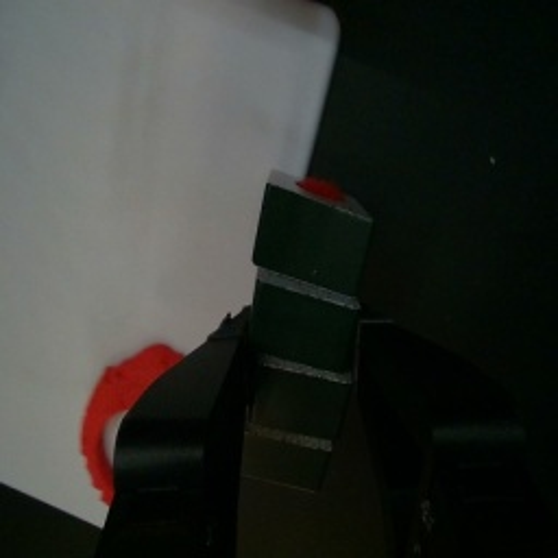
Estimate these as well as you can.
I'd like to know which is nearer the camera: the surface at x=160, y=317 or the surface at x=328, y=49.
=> surface at x=328, y=49
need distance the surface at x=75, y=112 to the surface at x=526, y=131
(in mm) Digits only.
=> 222
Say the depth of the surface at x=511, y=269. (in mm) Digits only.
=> 167
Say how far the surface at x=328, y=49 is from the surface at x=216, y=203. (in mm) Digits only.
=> 78
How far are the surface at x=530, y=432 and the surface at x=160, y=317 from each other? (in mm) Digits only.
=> 212
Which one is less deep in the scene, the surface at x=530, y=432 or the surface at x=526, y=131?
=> surface at x=526, y=131
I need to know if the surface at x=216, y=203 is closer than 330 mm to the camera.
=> Yes
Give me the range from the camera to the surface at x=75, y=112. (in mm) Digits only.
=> 180
